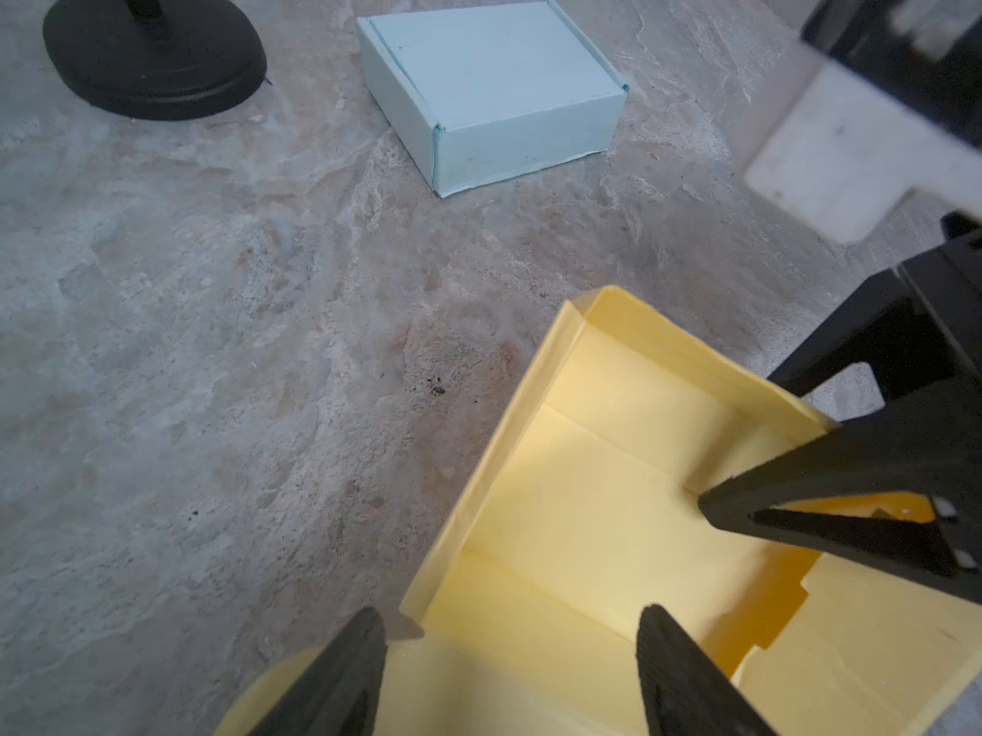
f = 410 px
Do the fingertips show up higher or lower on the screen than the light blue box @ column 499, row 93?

Lower

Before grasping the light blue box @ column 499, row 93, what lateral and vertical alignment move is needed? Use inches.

Left by 0.1 inches and up by 5.1 inches

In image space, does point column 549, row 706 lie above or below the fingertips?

Below

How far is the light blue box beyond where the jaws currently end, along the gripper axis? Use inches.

About 9.8 inches

